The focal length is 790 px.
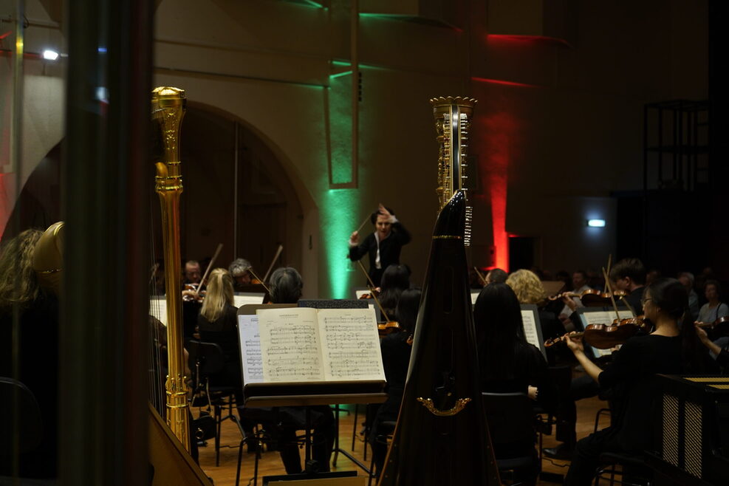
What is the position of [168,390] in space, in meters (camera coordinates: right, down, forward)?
(-0.59, 0.44, 2.39)

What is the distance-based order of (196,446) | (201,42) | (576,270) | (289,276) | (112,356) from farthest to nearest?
(576,270), (201,42), (289,276), (196,446), (112,356)

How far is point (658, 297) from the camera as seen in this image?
137 inches

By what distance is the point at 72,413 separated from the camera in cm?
43

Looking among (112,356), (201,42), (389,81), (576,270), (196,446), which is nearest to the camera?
(112,356)

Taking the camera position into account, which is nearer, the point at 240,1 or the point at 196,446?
the point at 196,446

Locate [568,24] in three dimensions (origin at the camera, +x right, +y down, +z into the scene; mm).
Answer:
(2981, -3203, 11602)

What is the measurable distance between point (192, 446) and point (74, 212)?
2498 millimetres

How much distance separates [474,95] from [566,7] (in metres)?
2.14

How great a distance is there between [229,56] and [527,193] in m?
4.97

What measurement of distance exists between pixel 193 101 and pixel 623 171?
7236mm

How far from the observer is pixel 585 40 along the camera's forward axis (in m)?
12.0

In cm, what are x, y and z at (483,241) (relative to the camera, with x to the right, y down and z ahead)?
(167, -2, 1112)

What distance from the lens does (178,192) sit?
7.48ft

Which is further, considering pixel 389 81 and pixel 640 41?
pixel 640 41

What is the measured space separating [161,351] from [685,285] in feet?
23.0

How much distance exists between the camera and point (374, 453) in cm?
406

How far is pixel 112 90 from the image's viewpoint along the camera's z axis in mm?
426

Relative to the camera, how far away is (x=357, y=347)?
11.3 ft

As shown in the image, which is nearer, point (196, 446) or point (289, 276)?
point (196, 446)

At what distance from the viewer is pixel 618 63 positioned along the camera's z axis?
12.4 metres

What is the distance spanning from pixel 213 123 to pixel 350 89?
5.84 feet

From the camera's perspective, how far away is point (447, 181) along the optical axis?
2.54 metres
